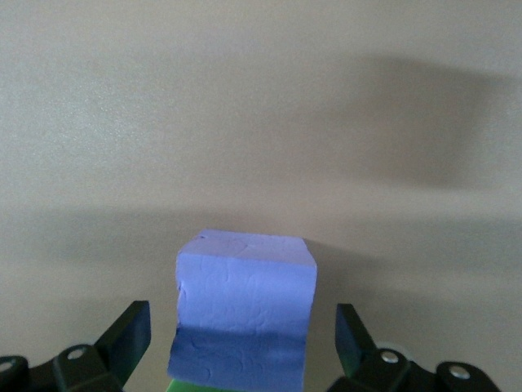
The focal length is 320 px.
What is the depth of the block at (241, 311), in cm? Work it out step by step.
Actual size: about 5.4 cm
Endpoints: (178, 306), (308, 317)
Apparent size = sqrt((308 - 178)^2 + (317 - 306)^2) = 130 px
Depth = focal length * actual size / apparent size = 320 * 5.4 / 130 = 13.3 cm
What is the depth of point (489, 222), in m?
0.181
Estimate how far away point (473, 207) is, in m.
0.180
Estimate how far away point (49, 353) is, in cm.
19.7
